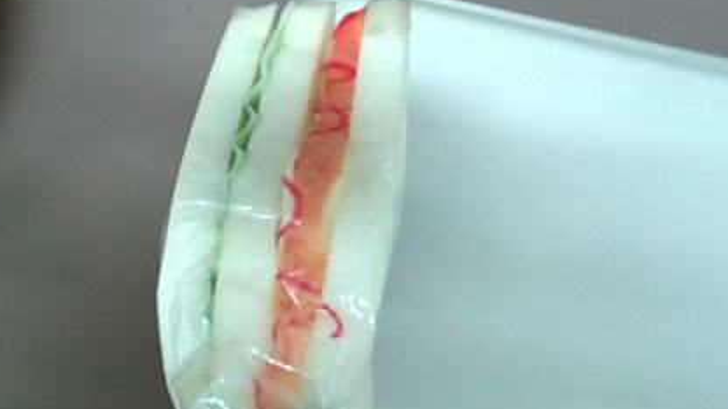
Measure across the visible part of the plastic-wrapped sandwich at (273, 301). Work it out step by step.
Real size ≈ 4.4 cm
Edge pixels: (160, 288), (375, 313)
Size in the image = √((375 − 160)² + (313 − 288)²) = 216 px
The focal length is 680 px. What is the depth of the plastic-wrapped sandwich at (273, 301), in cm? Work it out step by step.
Depth = focal length × real size ÷ size in the image = 680 × 4.4 ÷ 216 = 13.9 cm
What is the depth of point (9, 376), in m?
0.409
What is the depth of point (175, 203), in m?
0.146
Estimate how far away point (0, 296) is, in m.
0.391
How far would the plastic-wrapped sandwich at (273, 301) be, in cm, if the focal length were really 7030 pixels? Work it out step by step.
Depth = focal length × real size ÷ size in the image = 7030 × 4.4 ÷ 216 = 143.2 cm
